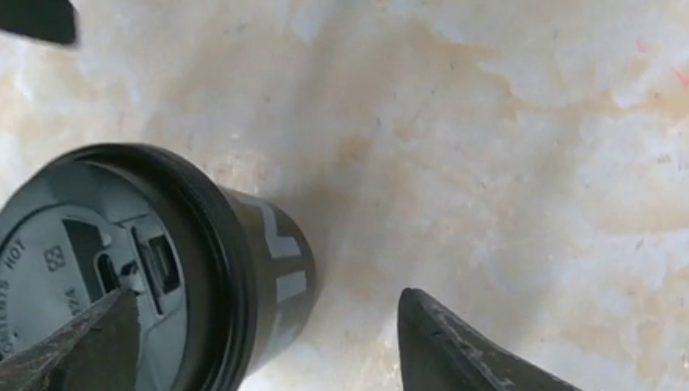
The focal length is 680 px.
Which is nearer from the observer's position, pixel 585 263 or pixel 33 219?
pixel 33 219

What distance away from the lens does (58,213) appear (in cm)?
18.1

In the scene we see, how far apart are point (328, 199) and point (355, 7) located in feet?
0.25

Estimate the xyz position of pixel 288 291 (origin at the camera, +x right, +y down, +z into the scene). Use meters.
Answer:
(-0.019, 0.032, 0.225)

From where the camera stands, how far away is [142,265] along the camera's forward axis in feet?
0.55

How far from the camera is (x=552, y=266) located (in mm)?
236

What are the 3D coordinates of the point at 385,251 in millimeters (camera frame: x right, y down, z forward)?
(15, 21, 256)

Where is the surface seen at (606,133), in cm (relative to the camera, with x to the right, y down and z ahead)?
(8.7, -2.0, 23.3)

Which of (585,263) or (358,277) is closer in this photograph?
(585,263)

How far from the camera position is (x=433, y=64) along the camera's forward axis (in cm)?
25.3

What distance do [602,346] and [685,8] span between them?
0.11 m

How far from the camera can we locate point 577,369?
23.3 centimetres

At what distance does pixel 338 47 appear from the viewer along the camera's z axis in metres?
0.27

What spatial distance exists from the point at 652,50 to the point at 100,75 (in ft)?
0.74

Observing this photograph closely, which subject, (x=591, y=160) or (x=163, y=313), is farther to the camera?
(x=591, y=160)

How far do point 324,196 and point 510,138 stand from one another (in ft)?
0.24

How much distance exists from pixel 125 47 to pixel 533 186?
187 mm

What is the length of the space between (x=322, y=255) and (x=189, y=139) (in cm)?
7.8

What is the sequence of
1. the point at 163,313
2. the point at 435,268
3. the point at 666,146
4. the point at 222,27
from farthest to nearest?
1. the point at 222,27
2. the point at 435,268
3. the point at 666,146
4. the point at 163,313

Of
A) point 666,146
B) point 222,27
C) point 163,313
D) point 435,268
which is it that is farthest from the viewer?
point 222,27

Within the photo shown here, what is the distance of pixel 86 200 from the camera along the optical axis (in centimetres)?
17.6

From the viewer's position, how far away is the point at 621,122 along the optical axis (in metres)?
0.23

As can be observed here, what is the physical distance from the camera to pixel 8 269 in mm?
189
